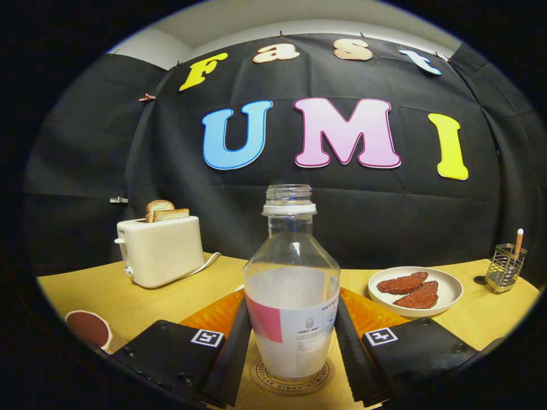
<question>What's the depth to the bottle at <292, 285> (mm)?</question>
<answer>Estimated at 88 millimeters.</answer>
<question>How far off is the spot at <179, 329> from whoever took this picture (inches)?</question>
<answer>The spot at <179, 329> sits about 2.6 inches away.</answer>
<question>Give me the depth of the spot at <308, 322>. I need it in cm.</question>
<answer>Close to 8.3 centimeters.</answer>
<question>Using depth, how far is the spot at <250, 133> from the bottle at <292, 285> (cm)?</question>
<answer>Around 66.6 centimeters.</answer>
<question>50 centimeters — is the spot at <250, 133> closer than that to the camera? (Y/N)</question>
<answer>N.</answer>
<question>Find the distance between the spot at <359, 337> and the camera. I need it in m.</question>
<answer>The depth is 0.062 meters.</answer>
